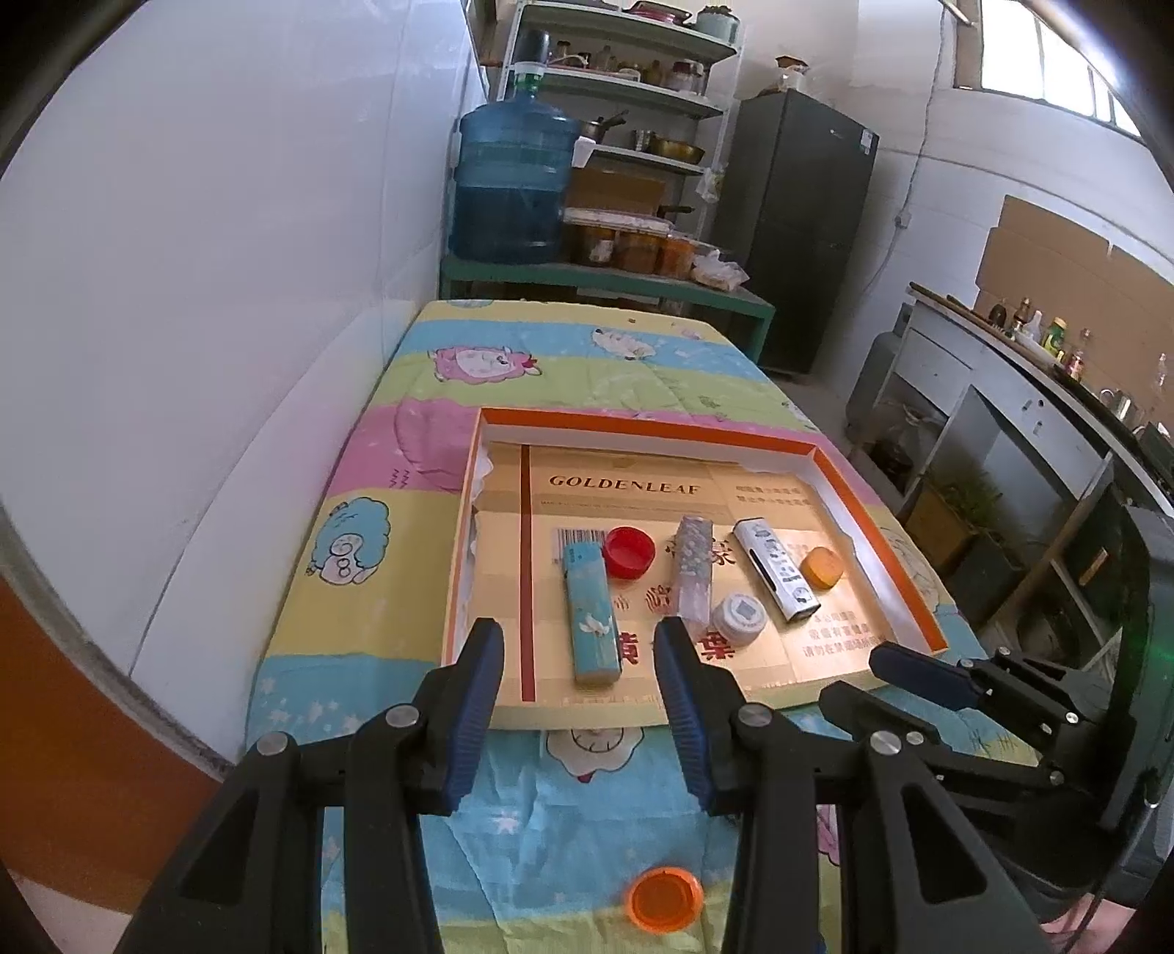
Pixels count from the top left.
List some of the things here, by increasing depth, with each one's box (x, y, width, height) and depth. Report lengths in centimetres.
- teal rectangular box: [562, 542, 59, 144]; 20.5 cm
- clear plastic case: [670, 517, 43, 124]; 22.9 cm
- white bottle cap: [711, 593, 56, 54]; 23.5 cm
- shallow cardboard box: [441, 407, 506, 322]; 24.6 cm
- red bottle cap: [602, 526, 54, 54]; 26.3 cm
- orange bottle cap: [799, 547, 46, 43]; 27.9 cm
- blue water jug: [450, 65, 130, 199]; 75.8 cm
- clear plastic food container: [579, 226, 37, 41]; 91.5 cm
- clear plastic food container: [615, 232, 48, 42]; 94.4 cm
- clear plastic food container: [658, 234, 36, 46]; 96.0 cm
- black refrigerator: [711, 90, 167, 284]; 139.4 cm

